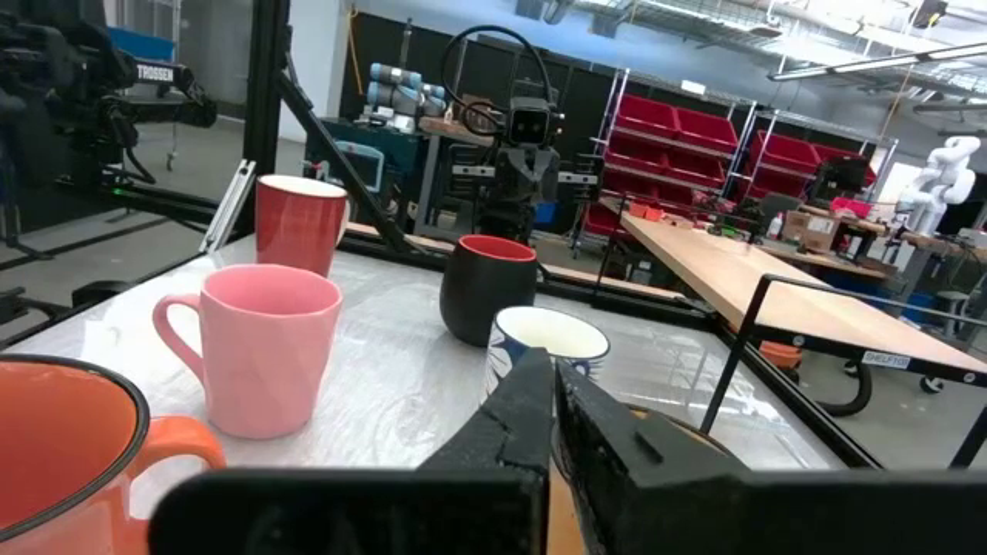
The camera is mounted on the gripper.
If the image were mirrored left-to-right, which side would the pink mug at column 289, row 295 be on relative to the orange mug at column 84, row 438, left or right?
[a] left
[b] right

a

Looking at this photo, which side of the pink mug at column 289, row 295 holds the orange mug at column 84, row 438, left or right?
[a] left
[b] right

a

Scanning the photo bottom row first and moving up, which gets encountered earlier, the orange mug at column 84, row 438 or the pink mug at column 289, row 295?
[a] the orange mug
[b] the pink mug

a

